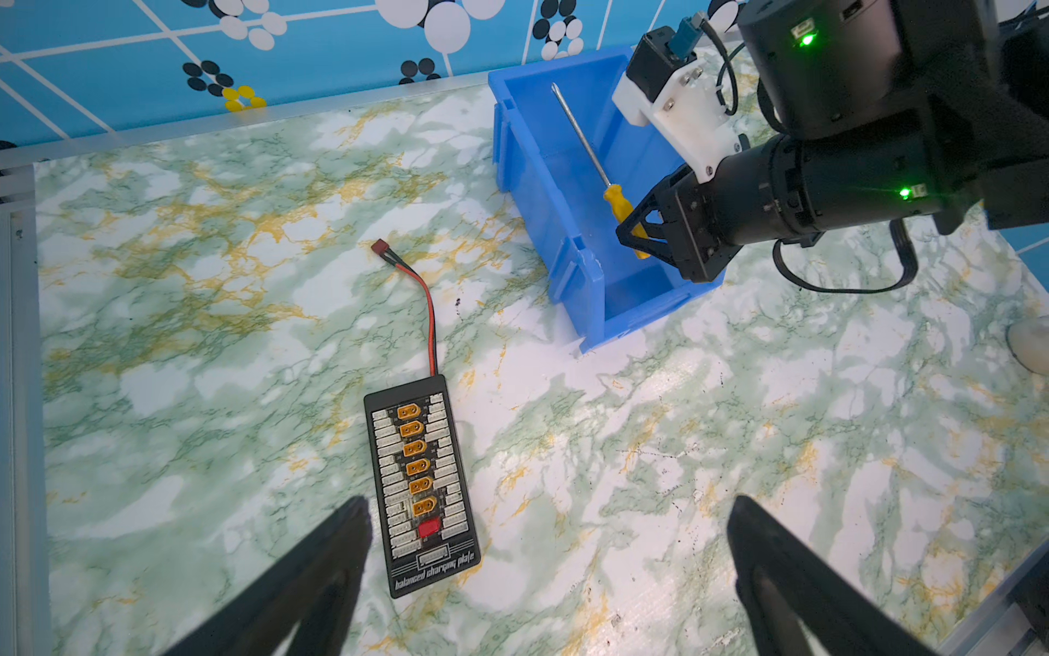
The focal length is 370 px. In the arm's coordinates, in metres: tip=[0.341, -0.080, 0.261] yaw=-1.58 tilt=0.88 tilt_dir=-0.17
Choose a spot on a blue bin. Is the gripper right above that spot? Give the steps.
Blue bin: pixel (617, 292)
Going straight down, the gripper lands at: (486, 487)
Offset right in the picture ≈ 0.133 m
Offset up in the picture ≈ 0.182 m
Picture right, in the arm's axes = (cos(yaw), sin(yaw)) = (cos(-1.58), sin(-1.58)) = (-0.009, -1.000)
Picture up, in the arm's axes = (-sin(yaw), cos(yaw)) = (1.000, -0.009)
Move = offset right × picture right + offset up × picture up = 0.133 × (-0.009, -1.000) + 0.182 × (1.000, -0.009) = (0.181, -0.135) m
Goal = tip + move = (0.341, -0.080) + (0.181, -0.135) = (0.522, -0.215) m
Length of the move = √(0.181² + (-0.135)²) = 0.226 m
Lined up (within 0.02 m)? 0.226 ≥ 0.02, so no
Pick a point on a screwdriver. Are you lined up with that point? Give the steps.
Screwdriver: pixel (613, 192)
Going straight down, the gripper lands at: (486, 487)
Offset right in the picture ≈ 0.094 m
Offset up in the picture ≈ 0.223 m
Picture right, in the arm's axes = (cos(yaw), sin(yaw)) = (cos(-1.58), sin(-1.58)) = (-0.009, -1.000)
Picture up, in the arm's axes = (-sin(yaw), cos(yaw)) = (1.000, -0.009)
Move = offset right × picture right + offset up × picture up = 0.094 × (-0.009, -1.000) + 0.223 × (1.000, -0.009) = (0.222, -0.096) m
Goal = tip + move = (0.341, -0.080) + (0.222, -0.096) = (0.563, -0.176) m
Length of the move = √(0.222² + (-0.096)²) = 0.242 m
Lined up (within 0.02 m)? 0.242 ≥ 0.02, so no
